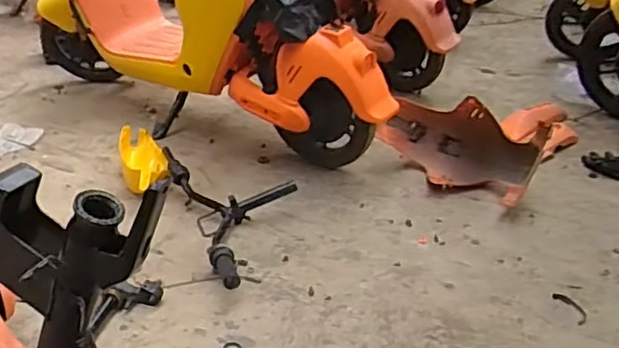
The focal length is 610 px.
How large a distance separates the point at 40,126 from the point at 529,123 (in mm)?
1561

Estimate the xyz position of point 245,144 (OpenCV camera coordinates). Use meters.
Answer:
(-0.212, -0.089, 1.947)

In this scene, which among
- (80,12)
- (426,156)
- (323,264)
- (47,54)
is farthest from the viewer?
(47,54)

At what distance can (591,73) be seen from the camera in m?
2.19

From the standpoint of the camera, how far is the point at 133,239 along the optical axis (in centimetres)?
44.7

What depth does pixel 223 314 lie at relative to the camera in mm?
1211

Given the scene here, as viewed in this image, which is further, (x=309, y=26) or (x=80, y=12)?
(x=80, y=12)

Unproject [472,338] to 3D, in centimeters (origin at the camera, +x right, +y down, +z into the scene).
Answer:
(30.1, 31.3, 118.5)

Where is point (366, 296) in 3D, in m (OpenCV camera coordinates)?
(0.114, 0.258, 1.286)

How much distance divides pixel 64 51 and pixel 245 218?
142.2cm

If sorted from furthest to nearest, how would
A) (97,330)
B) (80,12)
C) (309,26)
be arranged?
(80,12) → (309,26) → (97,330)

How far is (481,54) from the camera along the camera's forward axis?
270.1 centimetres

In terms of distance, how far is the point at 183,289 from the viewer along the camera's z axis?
49.91 inches

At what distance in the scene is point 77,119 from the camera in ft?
6.91

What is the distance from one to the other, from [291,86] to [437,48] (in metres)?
0.67

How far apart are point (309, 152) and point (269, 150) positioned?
153 millimetres

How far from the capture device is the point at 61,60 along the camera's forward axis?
98.75 inches

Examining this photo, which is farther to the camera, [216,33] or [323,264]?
[216,33]

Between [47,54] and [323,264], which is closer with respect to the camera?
[323,264]

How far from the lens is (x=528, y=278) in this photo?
1343 mm

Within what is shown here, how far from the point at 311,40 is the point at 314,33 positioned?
20 mm

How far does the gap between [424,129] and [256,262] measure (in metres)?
0.69

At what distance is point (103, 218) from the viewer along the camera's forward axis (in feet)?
1.49
